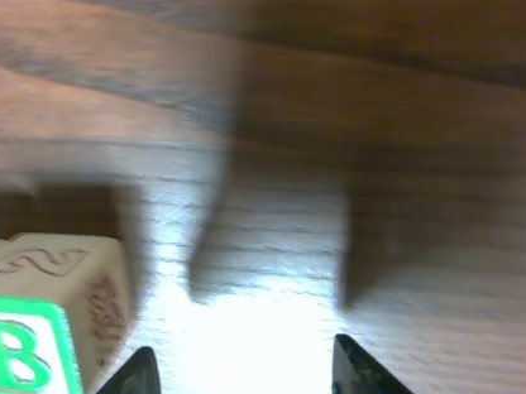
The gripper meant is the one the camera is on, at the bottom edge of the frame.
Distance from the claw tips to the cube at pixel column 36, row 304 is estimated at 0.045 meters.
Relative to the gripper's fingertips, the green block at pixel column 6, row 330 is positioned 0.047 meters to the left, 0.016 meters up and 0.004 meters back.
